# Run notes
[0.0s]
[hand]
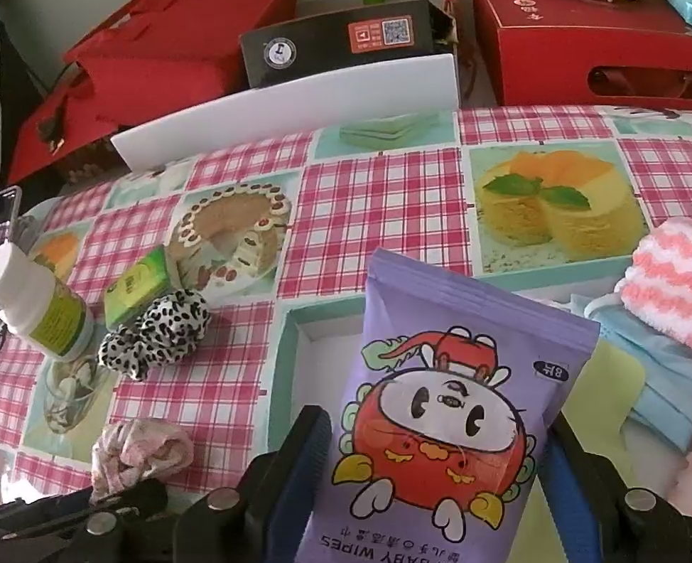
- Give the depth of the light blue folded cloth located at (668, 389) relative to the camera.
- 0.153m
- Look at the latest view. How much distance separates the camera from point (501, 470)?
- 0.092m
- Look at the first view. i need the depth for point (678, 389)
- 0.152m
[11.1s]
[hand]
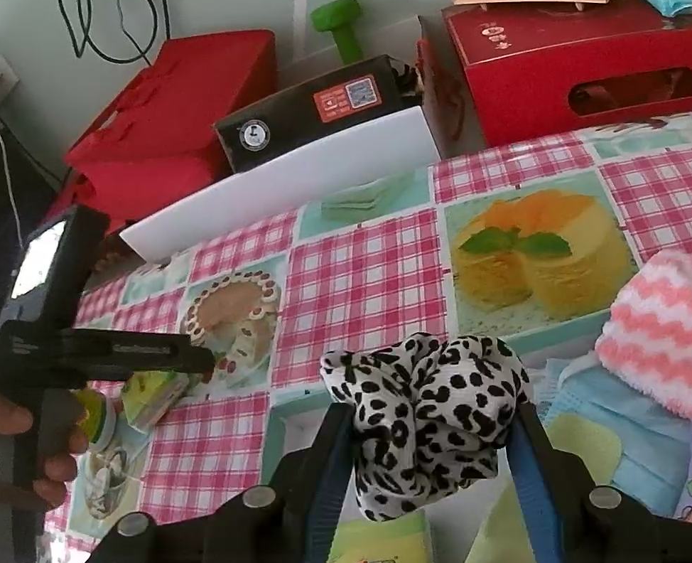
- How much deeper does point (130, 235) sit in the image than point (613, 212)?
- 0.283m
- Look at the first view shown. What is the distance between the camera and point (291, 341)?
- 0.231m
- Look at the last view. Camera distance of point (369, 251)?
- 0.325m
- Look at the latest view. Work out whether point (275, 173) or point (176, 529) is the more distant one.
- point (275, 173)
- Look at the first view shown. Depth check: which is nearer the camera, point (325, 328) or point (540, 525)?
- point (540, 525)
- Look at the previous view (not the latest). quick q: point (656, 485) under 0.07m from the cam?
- no
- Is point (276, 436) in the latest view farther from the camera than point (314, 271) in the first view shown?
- no
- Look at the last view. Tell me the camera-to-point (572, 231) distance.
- 0.252m
